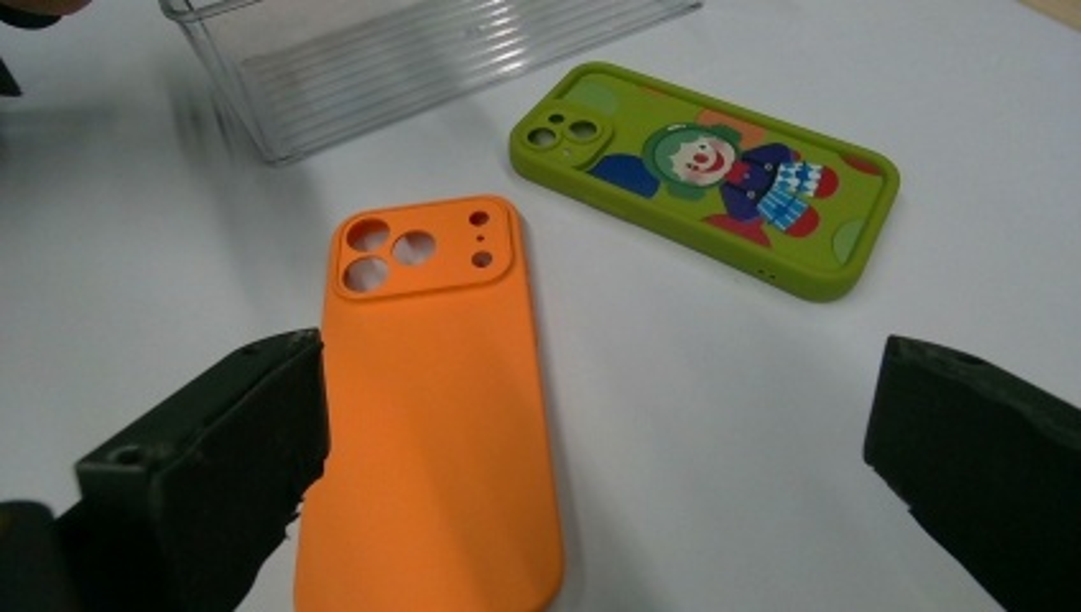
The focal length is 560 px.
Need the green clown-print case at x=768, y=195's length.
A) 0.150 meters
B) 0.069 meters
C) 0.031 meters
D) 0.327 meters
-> A
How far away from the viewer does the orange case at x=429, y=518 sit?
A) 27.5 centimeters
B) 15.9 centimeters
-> B
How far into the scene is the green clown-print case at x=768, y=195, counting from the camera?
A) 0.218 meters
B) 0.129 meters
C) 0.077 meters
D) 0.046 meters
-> A
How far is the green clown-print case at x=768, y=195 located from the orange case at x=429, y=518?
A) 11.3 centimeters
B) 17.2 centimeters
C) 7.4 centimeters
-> B
